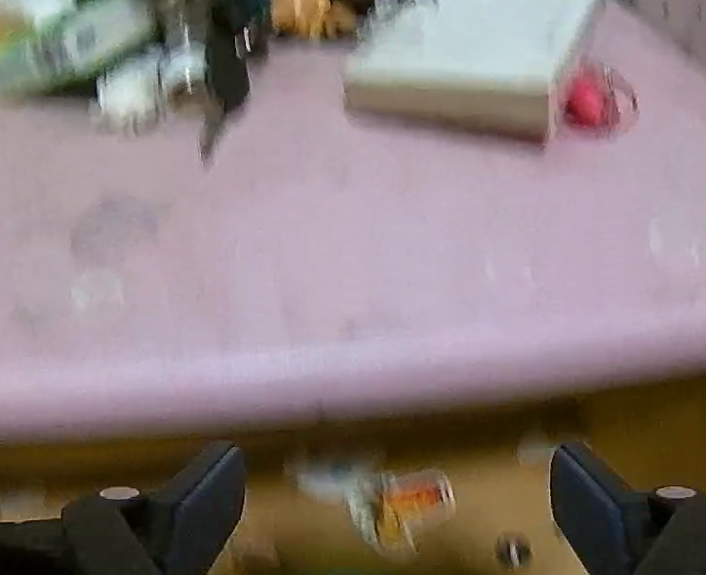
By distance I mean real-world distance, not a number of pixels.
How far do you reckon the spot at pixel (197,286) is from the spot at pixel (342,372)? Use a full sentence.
The distance of the spot at pixel (197,286) from the spot at pixel (342,372) is about 5.3 cm.
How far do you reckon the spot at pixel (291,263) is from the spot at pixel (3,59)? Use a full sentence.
The distance of the spot at pixel (291,263) from the spot at pixel (3,59) is about 18.5 cm.
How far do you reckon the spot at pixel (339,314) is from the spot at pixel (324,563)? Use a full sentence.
The distance of the spot at pixel (339,314) from the spot at pixel (324,563) is about 18.8 cm.
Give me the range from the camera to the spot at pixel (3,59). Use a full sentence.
The image puts the spot at pixel (3,59) at a depth of 29.5 cm.
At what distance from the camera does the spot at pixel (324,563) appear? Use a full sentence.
Seen from the camera, the spot at pixel (324,563) lies at a depth of 34.3 cm.
